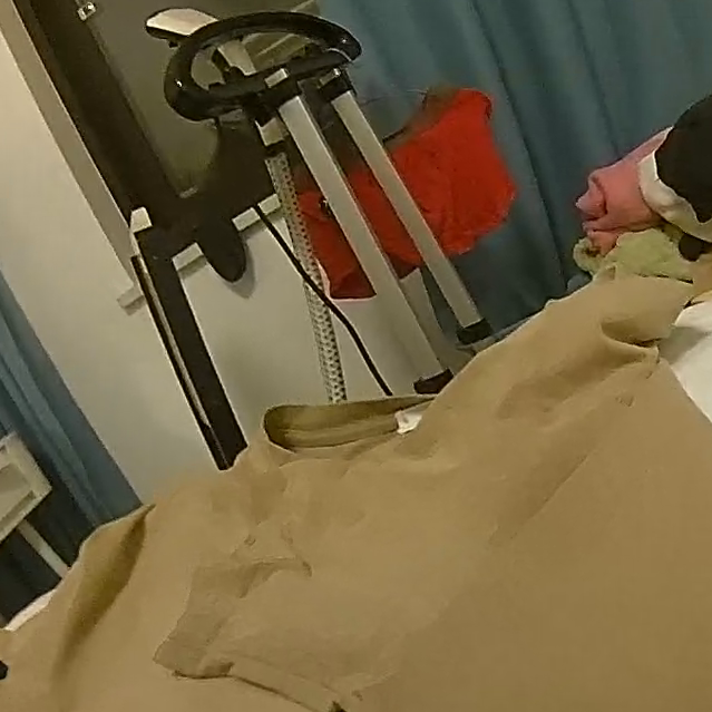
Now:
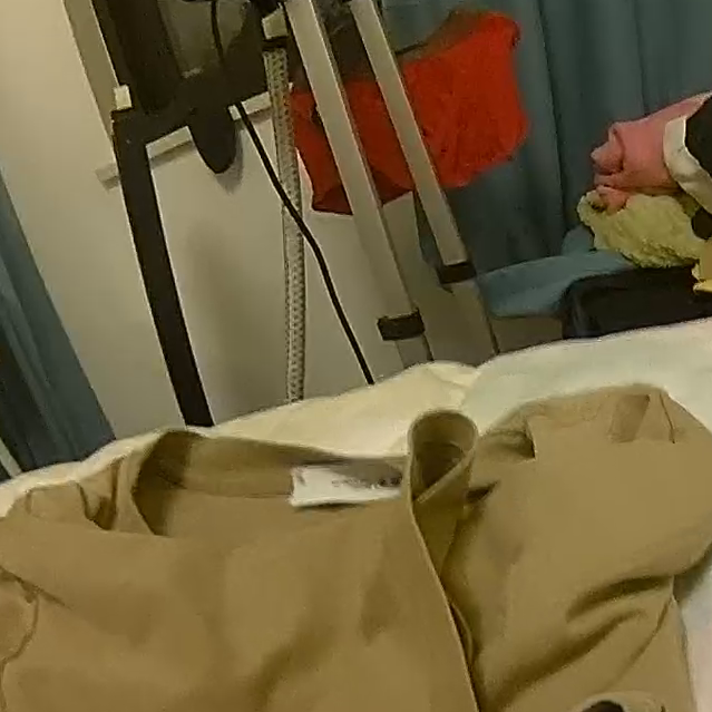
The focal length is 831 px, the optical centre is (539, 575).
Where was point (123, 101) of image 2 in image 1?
[142, 222]
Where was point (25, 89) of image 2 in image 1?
[33, 230]
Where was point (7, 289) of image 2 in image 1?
[49, 420]
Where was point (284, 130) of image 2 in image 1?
[297, 227]
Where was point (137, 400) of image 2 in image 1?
hidden
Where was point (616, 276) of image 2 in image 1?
hidden
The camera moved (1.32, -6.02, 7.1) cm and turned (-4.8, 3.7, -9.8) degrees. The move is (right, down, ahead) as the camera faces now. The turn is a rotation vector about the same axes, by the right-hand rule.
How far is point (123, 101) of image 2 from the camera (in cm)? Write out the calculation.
Same point in image 1: (142, 222)
Lens distortion: too large to triangulate
Depth ≈ 80.7 cm
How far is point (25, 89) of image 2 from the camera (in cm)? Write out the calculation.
Same point in image 1: (33, 230)
Lens distortion: too large to triangulate
Depth ≈ 125.8 cm
